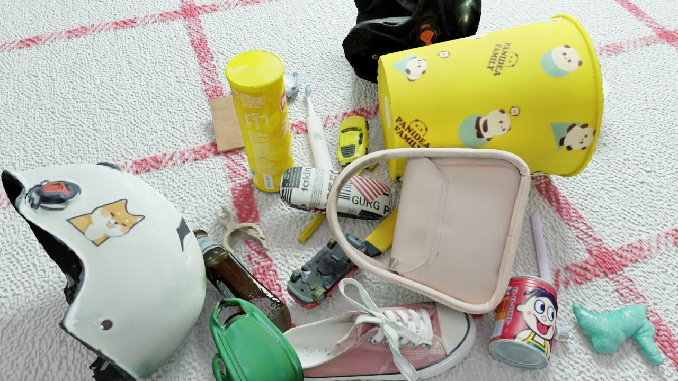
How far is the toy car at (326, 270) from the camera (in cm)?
63.0
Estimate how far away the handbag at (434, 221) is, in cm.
59.5
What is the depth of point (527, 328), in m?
0.546
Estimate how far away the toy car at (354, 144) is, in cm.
77.4
